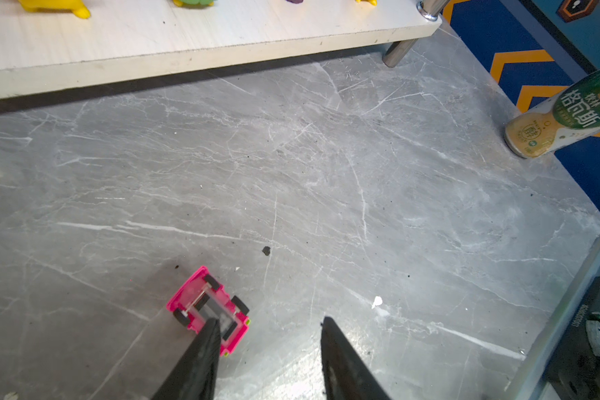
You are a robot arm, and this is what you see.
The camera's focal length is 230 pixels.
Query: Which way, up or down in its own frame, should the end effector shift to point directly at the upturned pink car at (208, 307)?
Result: down
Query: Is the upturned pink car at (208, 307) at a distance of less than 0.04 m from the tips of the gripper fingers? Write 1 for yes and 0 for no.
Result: 0
